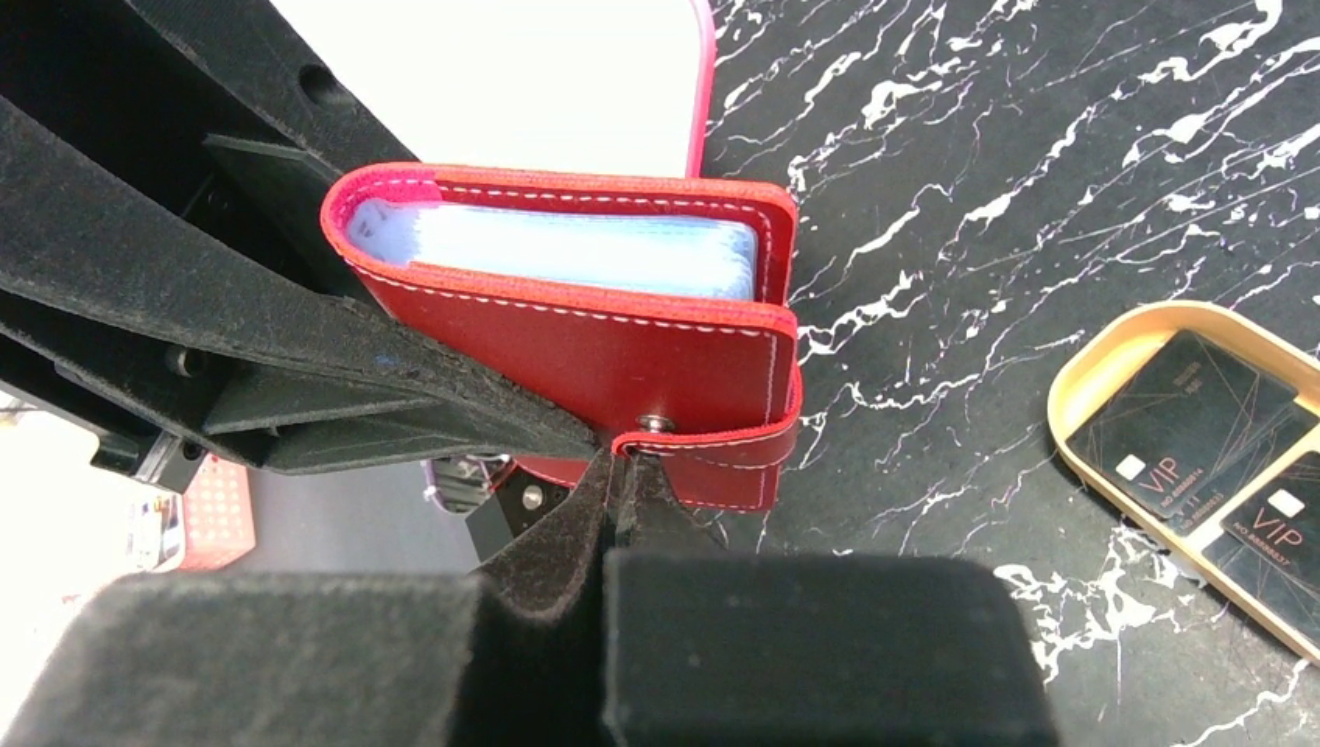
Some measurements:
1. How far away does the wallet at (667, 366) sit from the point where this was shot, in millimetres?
108 millimetres
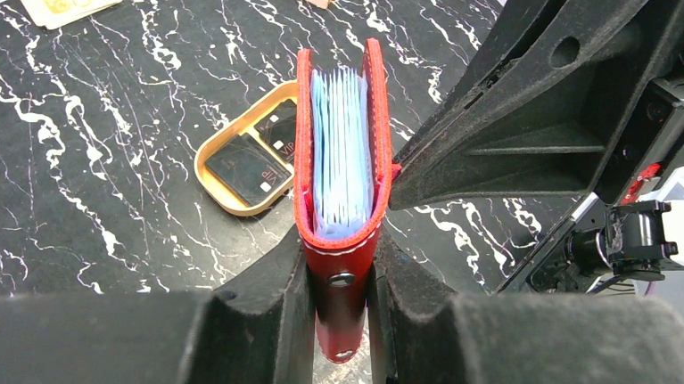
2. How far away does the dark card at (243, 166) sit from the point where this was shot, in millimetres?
473 millimetres
